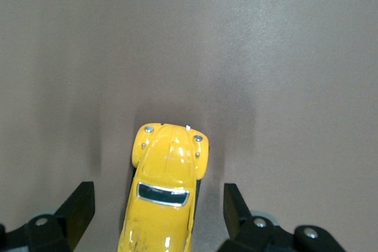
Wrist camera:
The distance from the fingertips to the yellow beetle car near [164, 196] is 34 mm.
